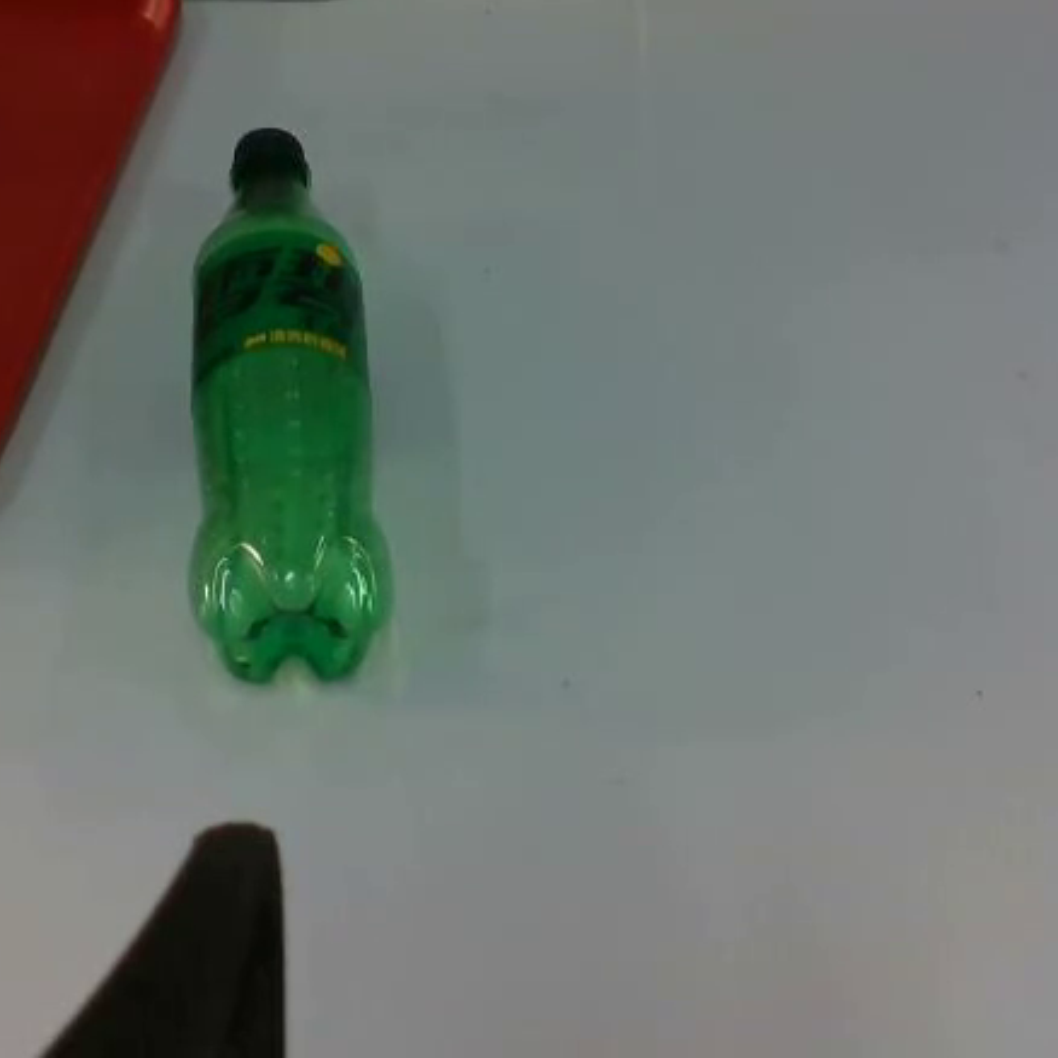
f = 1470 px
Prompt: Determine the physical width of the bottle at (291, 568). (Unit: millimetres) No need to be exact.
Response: Close to 59 mm.

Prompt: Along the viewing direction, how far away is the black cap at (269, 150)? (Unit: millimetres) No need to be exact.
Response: It's about 573 mm away.

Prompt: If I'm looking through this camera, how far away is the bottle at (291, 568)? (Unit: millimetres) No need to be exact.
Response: Roughly 438 mm.

